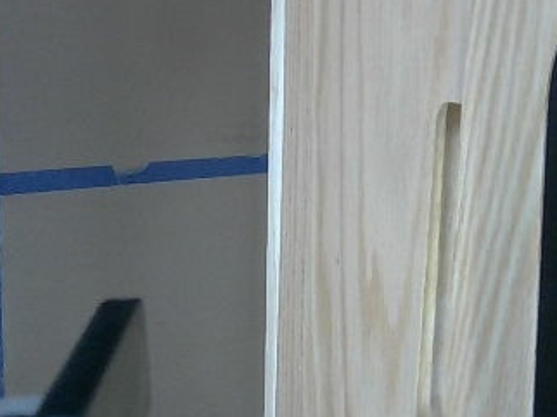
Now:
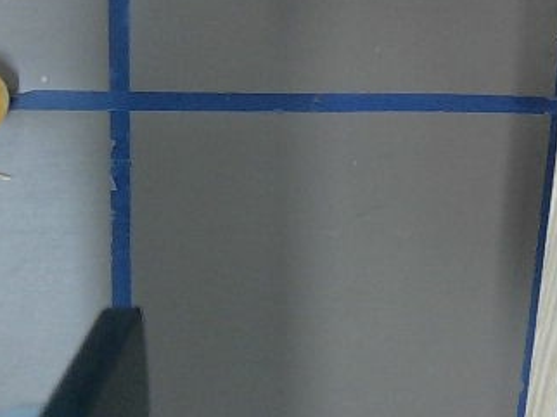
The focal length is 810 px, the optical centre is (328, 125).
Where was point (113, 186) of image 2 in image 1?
out of view
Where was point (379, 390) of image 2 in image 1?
out of view
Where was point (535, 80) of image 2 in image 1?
out of view
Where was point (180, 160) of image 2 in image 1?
out of view
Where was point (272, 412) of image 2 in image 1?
out of view
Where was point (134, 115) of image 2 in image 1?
out of view
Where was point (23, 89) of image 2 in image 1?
out of view
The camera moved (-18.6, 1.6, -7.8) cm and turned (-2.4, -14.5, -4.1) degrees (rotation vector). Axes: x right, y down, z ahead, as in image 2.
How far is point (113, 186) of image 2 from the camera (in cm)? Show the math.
Match in image 1: out of view, so can't triangulate
Estimated depth ≈ 40.9 cm
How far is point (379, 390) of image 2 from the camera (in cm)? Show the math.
Match in image 1: out of view, so can't triangulate
Estimated depth ≈ 46.9 cm
